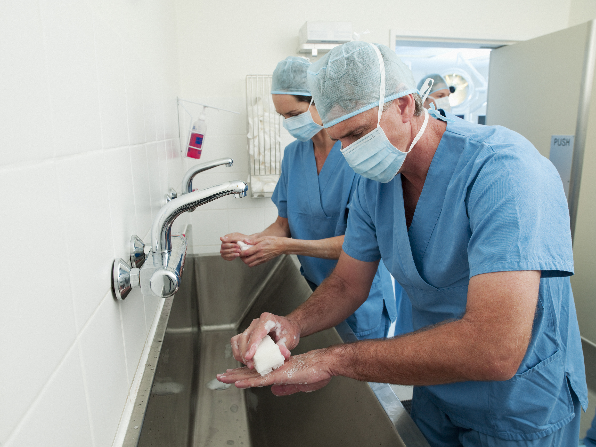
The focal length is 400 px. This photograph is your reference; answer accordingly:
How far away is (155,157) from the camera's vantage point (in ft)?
4.01

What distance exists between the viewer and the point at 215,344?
161cm

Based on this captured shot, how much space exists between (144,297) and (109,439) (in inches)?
14.6

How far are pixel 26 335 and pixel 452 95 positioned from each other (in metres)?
6.00

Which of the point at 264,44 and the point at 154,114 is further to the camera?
the point at 264,44

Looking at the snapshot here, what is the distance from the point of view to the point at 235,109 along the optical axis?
2367 mm

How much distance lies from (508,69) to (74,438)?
314 cm

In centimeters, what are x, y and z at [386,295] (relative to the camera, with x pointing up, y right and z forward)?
(-27, 33, 149)

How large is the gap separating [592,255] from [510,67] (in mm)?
1343

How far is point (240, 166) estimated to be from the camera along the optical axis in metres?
2.46

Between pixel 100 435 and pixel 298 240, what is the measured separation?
912mm

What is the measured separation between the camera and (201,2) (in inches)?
88.0

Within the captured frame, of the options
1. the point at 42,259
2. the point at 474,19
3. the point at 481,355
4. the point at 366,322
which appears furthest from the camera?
the point at 474,19

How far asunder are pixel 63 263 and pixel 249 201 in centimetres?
202

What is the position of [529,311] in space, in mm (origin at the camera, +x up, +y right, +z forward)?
(-141, 371, 637)

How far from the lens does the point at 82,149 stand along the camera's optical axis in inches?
22.5

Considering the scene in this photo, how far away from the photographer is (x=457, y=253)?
0.81 m

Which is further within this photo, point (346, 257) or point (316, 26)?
point (316, 26)

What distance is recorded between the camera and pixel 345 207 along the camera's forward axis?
1.41 metres

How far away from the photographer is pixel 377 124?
33.9 inches

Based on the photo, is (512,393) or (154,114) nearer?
(512,393)

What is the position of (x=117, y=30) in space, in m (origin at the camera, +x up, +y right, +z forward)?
(0.40, -0.37, 0.82)

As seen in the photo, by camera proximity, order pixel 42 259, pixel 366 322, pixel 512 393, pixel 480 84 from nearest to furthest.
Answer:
pixel 42 259 → pixel 512 393 → pixel 366 322 → pixel 480 84
